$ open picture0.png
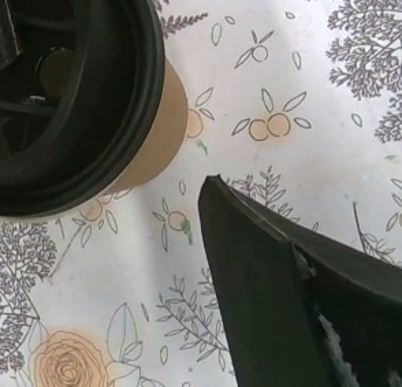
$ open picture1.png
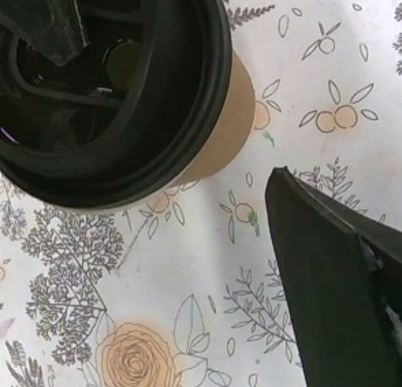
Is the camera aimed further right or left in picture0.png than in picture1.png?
right
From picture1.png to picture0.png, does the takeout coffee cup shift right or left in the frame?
left
